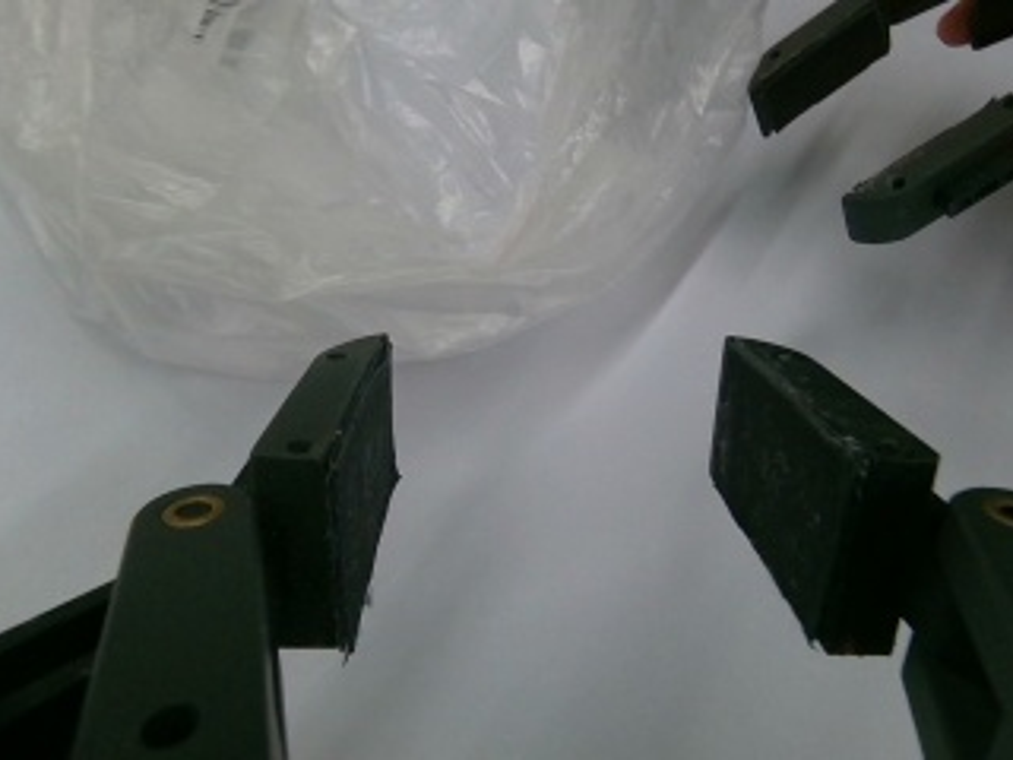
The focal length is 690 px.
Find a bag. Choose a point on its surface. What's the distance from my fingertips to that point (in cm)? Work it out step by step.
Where the fingertips would meet: pixel (548, 392), depth ≈ 11.2 cm
Bag: pixel (340, 163), depth ≈ 20.0 cm
Forward = object depth − fingertip depth = 20.0 − 11.2 = 8.8 cm
Right of the fingertips ≈ -5.3 cm
Down from the fingertips ≈ -6.5 cm
Straight-line distance = √(forward² + right² + down²) = √(8.8² + (-5.3)² + (-6.5)²) = 12.2 cm
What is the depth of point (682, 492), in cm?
17.8
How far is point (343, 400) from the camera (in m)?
0.085
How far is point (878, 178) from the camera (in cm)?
16.8
